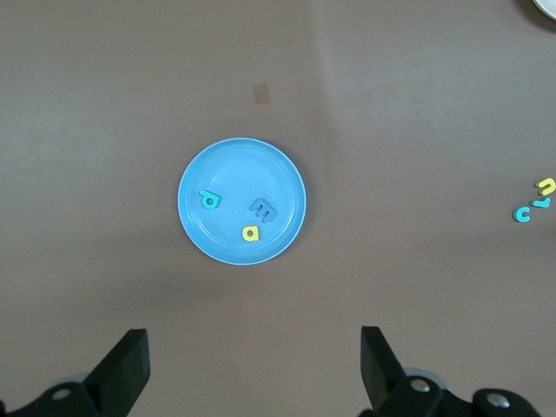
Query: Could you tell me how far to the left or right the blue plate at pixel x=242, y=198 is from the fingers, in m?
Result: 0.049 metres left
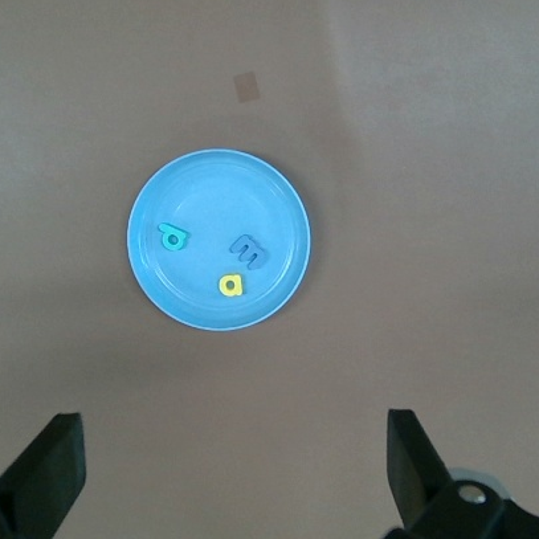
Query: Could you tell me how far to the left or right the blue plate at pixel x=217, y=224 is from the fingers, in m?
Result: 0.049 metres left
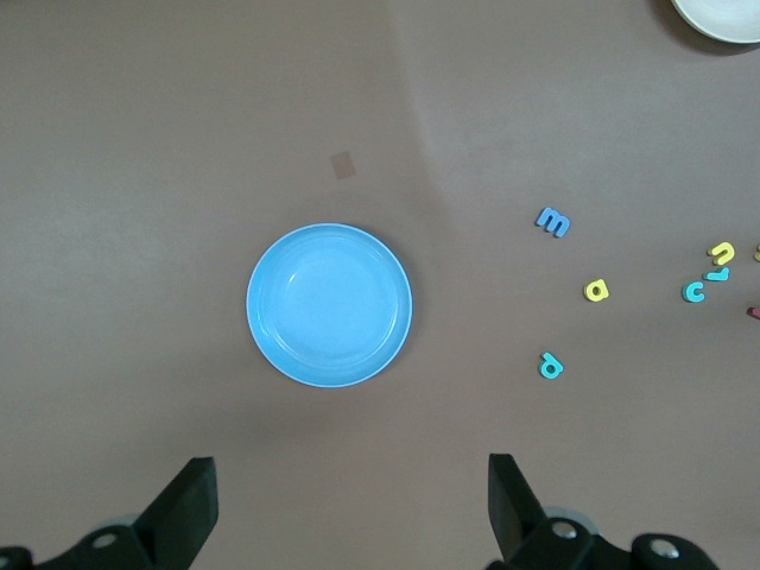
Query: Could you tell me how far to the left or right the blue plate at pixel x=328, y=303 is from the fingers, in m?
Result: 0.059 metres left
